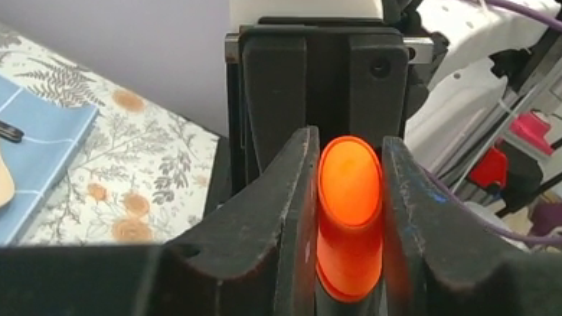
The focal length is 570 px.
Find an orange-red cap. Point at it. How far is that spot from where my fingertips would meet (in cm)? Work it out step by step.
Where the fingertips would meet: at (351, 147), depth ≈ 14.9 cm
Orange-red cap: at (349, 238), depth ≈ 12.1 cm
Forward = object depth - fingertip depth = 12.1 - 14.9 = -2.8 cm
Right of the fingertips ≈ 0.0 cm
Down from the fingertips ≈ 1.6 cm
Total distance = √(forward² + right² + down²) = √((-2.8)² + 0.0² + 1.6²) = 3.2 cm
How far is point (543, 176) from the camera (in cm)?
200.8
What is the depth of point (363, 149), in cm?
13.0
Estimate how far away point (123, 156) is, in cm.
60.9
